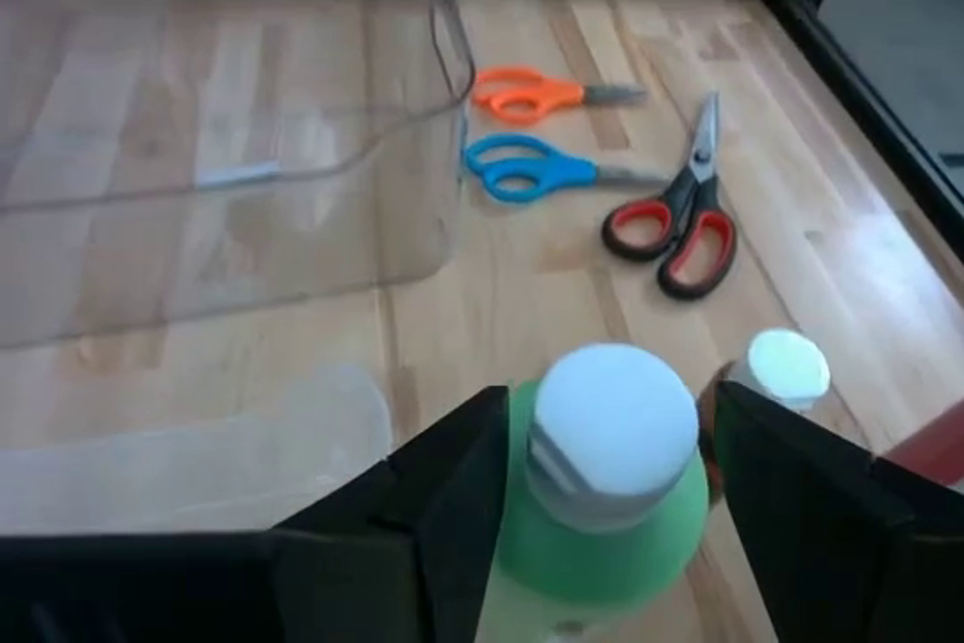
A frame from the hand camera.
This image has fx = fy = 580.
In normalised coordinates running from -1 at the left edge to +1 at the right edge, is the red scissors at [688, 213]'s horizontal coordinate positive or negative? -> positive
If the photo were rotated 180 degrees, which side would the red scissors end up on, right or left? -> left
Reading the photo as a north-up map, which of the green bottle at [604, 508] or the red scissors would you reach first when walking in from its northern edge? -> the red scissors
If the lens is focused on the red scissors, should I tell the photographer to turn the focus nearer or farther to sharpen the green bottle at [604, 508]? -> nearer
